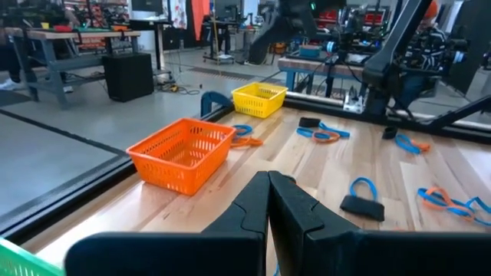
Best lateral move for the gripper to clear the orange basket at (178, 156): right.
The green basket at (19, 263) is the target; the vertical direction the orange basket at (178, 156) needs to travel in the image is down.
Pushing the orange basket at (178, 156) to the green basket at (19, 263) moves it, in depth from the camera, closer
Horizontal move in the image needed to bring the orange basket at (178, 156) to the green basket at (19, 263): left.
